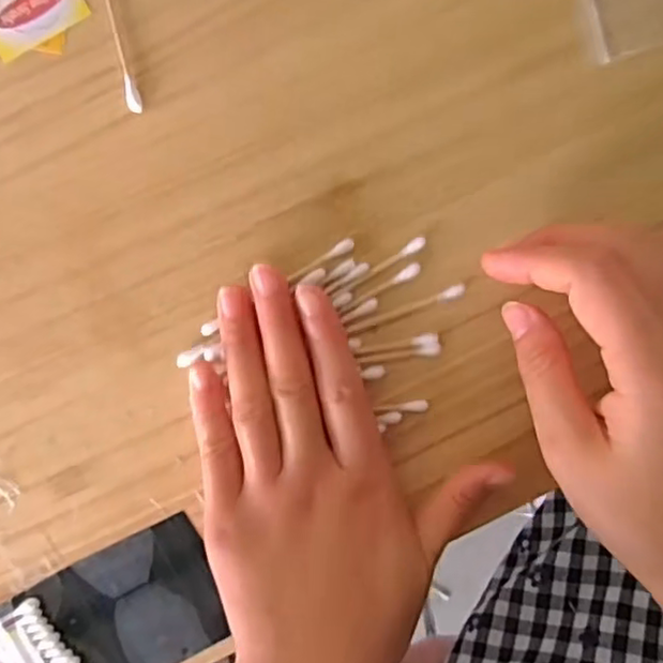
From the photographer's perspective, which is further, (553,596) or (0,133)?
(553,596)

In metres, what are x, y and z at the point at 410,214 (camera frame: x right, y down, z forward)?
(0.034, -0.048, 0.282)

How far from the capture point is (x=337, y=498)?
0.27 m

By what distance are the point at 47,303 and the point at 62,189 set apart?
0.153ft

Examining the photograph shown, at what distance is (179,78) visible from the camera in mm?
276

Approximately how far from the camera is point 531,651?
34.5cm

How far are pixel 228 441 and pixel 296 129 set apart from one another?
12.8cm

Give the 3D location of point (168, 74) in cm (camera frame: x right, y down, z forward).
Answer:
(-6.2, -10.1, 27.7)

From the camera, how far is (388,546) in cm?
27.0

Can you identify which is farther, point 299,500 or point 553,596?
point 553,596

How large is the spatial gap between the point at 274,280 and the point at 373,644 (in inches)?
5.64

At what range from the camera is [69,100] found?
281mm

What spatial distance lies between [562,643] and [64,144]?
326 mm

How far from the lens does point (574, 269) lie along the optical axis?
0.741 feet

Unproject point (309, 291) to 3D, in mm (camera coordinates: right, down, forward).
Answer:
(-7, -16, 275)

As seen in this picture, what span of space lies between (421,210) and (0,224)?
17.0cm

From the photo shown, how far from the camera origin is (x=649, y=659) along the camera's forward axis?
31.5 cm

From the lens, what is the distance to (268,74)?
274mm

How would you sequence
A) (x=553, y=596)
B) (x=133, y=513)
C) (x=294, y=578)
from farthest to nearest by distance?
(x=553, y=596), (x=133, y=513), (x=294, y=578)

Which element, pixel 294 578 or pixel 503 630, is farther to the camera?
pixel 503 630

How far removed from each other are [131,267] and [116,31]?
0.09 m

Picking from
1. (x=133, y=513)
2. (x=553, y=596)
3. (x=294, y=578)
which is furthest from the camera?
(x=553, y=596)

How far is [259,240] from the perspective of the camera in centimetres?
28.4
